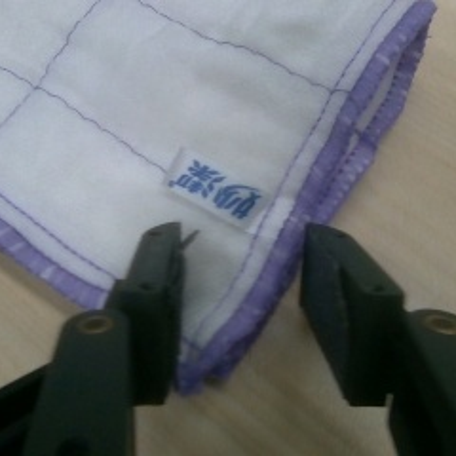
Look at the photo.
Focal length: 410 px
Q1. To get rid of the part of the cloth @ column 92, row 118 with a single half-width crop, which side should I cut away, left or right?
A1. left

Q2. To drag the cloth @ column 92, row 118 toward the centre of the photo, which way should it be pulled, right or left?
A2. right

